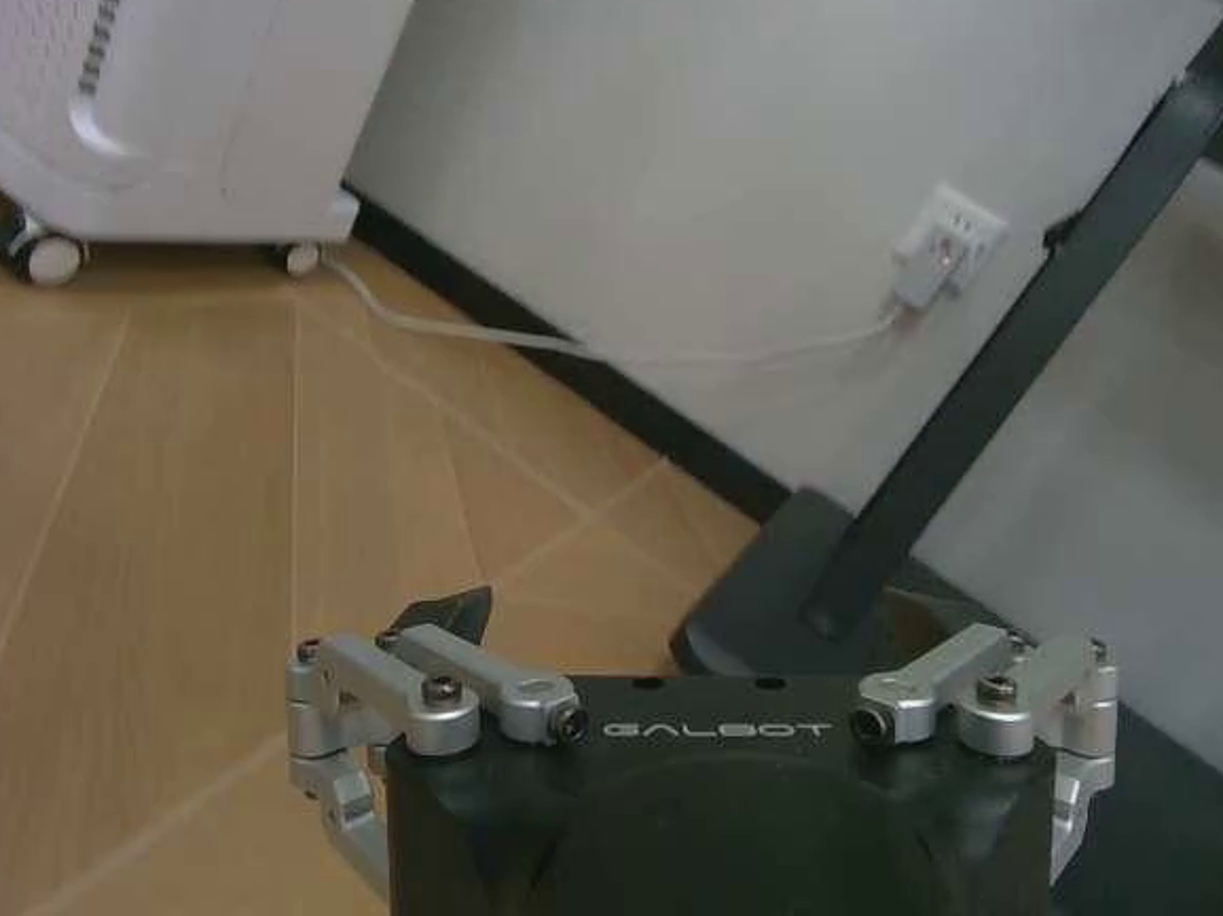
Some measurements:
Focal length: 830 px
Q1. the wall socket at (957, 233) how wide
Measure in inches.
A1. About 3 in across.

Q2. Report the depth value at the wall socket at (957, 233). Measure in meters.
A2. Depth: 0.84 m.

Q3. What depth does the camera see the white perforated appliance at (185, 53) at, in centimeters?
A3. Estimated at 63 cm.

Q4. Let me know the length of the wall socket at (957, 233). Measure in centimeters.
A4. Around 13 cm, longest side.

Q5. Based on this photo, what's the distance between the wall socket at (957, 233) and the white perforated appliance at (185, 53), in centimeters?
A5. Estimated: 71 cm.

